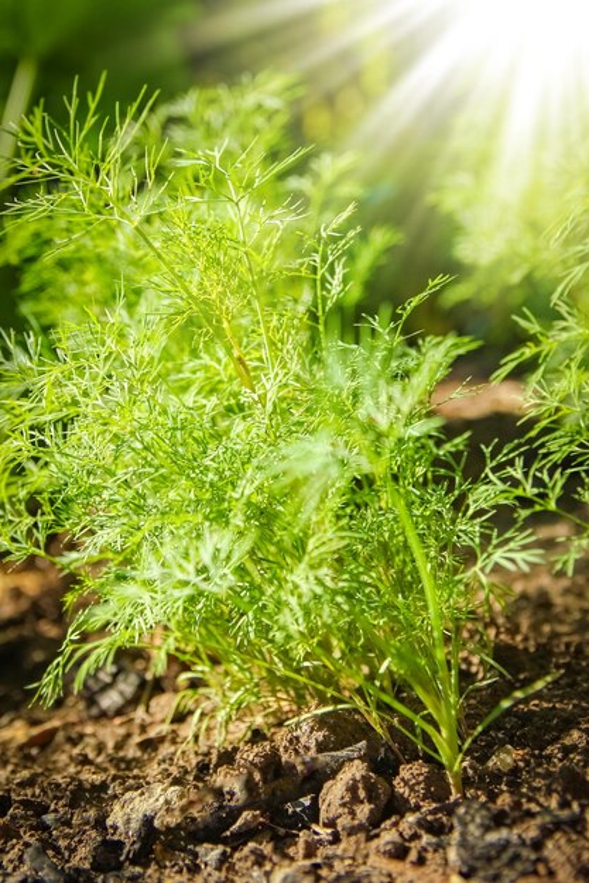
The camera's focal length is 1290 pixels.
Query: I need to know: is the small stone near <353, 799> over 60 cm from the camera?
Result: No.
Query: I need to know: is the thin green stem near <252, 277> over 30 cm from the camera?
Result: Yes.
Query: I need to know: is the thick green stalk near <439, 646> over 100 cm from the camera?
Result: No.
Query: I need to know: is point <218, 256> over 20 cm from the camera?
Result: Yes.
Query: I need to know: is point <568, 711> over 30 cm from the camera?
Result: Yes.
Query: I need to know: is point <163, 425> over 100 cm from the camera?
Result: No.
